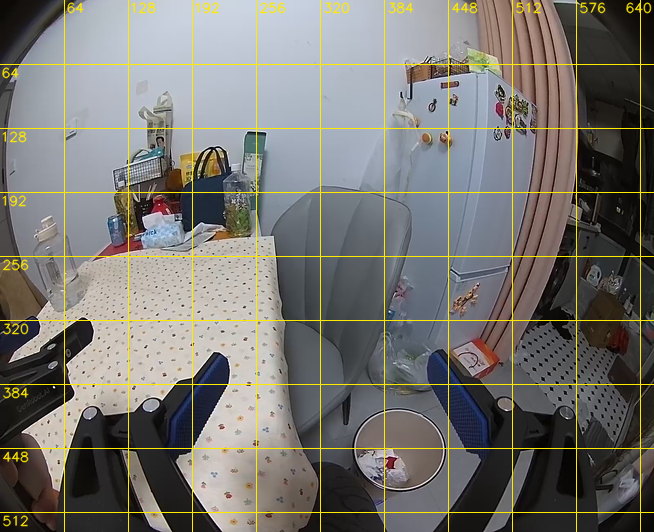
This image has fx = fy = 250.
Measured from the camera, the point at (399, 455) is 25.7 inches away.
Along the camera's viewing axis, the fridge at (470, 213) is 32.7 inches out.
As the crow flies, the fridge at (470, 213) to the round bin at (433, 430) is 30.2 inches.
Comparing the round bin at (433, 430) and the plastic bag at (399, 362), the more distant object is the plastic bag.
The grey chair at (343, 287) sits 28.6 inches from the camera.
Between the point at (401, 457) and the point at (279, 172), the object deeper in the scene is the point at (279, 172).
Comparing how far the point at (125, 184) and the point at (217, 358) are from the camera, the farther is the point at (125, 184).
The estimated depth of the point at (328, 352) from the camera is 29.9 inches.
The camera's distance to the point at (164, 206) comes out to 28.6 inches.
